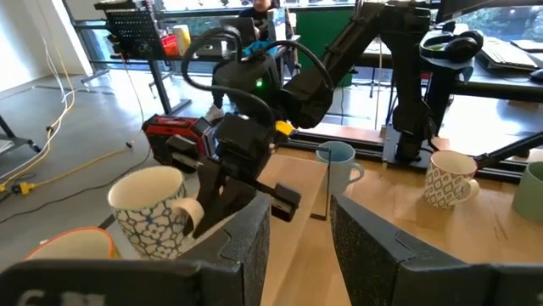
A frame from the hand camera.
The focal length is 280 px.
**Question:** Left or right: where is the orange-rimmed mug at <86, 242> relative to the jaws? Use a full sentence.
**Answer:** The side of the gripper that the orange-rimmed mug at <86, 242> is on is the left.

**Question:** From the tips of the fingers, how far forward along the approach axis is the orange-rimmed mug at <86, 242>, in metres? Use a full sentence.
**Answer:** Moving straight along its axis, the tool tip reaches the level of the orange-rimmed mug at <86, 242> after 0.130 metres.

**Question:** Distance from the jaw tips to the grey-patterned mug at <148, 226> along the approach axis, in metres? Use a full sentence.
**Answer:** Along the gripper's pointing direction, the grey-patterned mug at <148, 226> lies ahead of the fingertips by 0.154 metres.

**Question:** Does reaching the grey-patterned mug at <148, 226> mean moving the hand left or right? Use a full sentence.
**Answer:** To grasp the grey-patterned mug at <148, 226>, the jaws have to slide left.

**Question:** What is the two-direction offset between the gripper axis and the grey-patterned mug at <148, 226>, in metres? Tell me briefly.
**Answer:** It's 0.146 metres to the left and 0.116 metres down.

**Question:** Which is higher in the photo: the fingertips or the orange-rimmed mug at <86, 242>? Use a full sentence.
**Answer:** The fingertips are higher in the photo.

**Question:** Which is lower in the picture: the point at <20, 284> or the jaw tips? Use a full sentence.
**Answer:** In the picture, the point at <20, 284> appears lower than the jaw tips.

